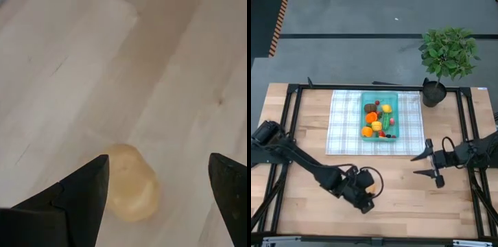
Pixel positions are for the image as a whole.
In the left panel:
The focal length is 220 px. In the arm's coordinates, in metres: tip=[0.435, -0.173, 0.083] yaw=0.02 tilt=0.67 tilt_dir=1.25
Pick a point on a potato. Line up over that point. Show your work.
Potato: pixel (131, 182)
Where the gripper would land: (132, 171)
Error right in the picture ≈ 0.000 m
Error up in the picture ≈ -0.007 m
Picture right, in the arm's axes = (cos(yaw), sin(yaw)) = (cos(0.02), sin(0.02)) = (1.000, 0.020)
Picture up, in the arm's axes = (-sin(yaw), cos(yaw)) = (-0.020, 1.000)
Move = error right × picture right + error up × picture up = 0.000 × (1.000, 0.020) + (-0.007) × (-0.020, 1.000) = (0.000, -0.007) m
Target = tip + move = (0.435, -0.173) + (0.000, -0.007) = (0.435, -0.180) m
Distance to move = √(0.000² + (-0.007)²) = 0.007 m
Already lined up (within 0.02 m)? 0.007 < 0.02, so yes
